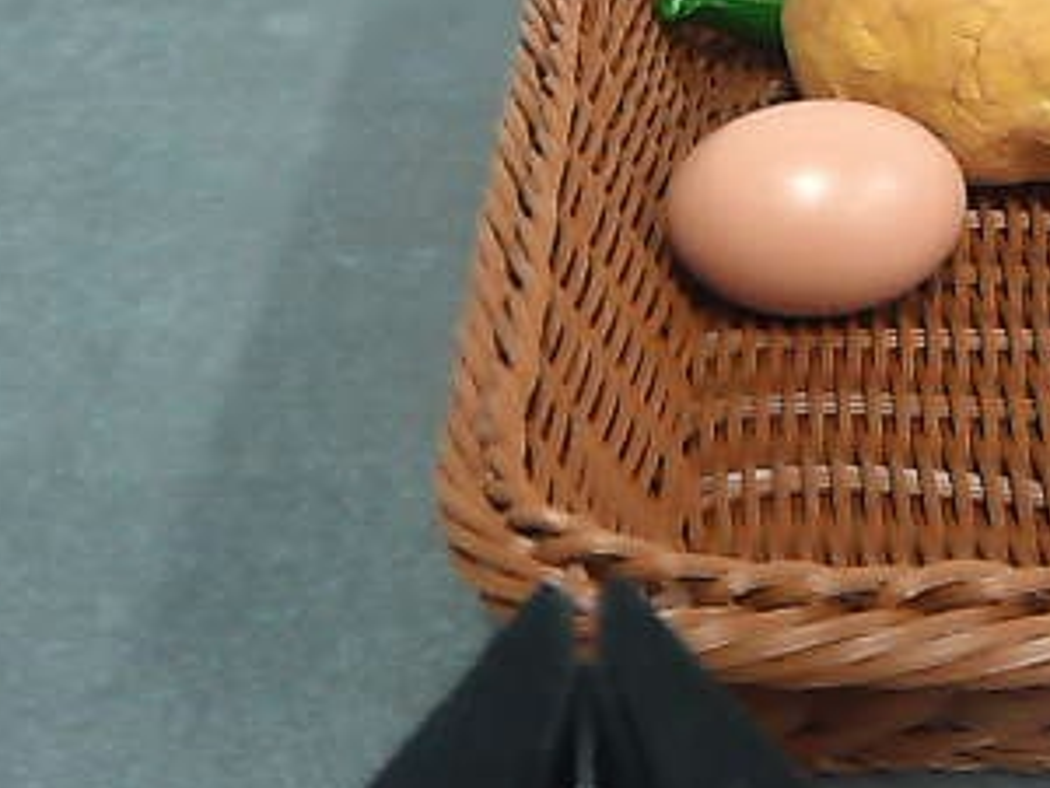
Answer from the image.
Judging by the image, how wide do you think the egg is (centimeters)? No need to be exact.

Something like 6 cm.

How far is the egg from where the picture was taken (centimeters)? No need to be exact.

Somewhere near 30 cm.

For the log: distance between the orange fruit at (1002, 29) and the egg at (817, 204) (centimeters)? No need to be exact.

They're about 6 cm apart.

